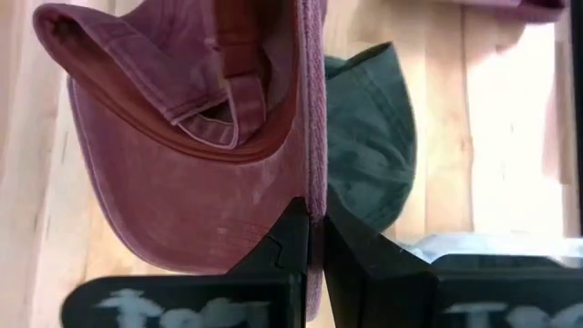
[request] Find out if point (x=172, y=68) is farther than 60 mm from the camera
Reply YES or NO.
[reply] YES
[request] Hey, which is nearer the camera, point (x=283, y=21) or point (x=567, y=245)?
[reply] point (x=283, y=21)
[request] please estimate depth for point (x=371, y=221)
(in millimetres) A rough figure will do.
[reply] 311 mm
